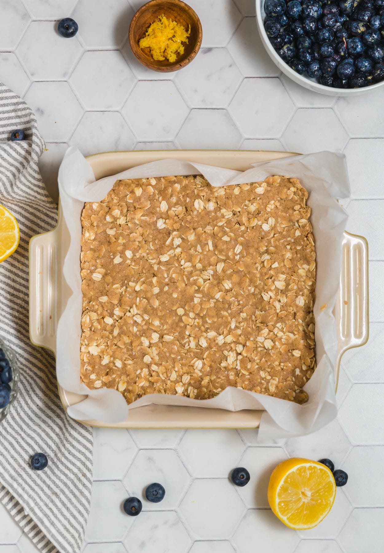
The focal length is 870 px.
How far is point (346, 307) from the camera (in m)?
0.774
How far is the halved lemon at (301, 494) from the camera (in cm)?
79.5
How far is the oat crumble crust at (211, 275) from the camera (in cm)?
78.2
